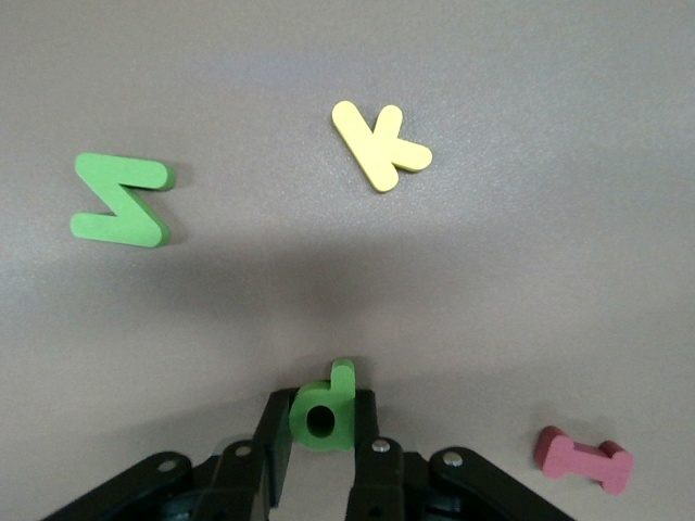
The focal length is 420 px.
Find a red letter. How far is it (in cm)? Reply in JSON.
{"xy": [585, 459], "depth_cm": 15.2}
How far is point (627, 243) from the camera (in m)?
0.15
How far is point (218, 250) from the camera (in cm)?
15.0
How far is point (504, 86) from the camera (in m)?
0.15
